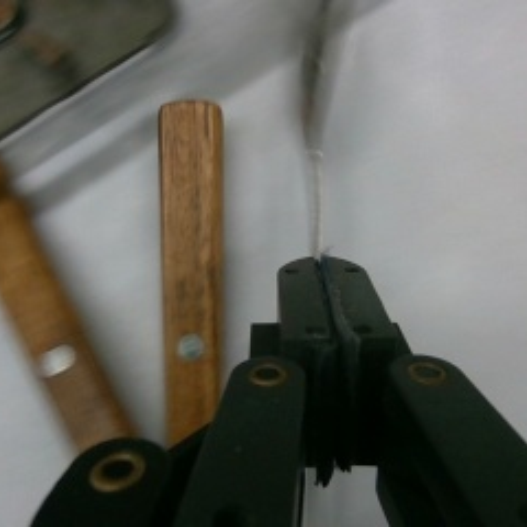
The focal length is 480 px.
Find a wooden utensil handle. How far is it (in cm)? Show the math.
Position in the image: (3, 236)
Edges: (9, 316), (60, 290)
Size in pixels = sqrt((60 - 9)^2 + (316 - 290)^2) = 57 px
Real size ≈ 1.4 cm
Depth = focal length * real size / size in pixels = 480 * 1.4 / 57 = 11.8 cm
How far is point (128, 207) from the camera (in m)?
0.129
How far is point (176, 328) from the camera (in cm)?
11.5
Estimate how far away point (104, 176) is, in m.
0.130
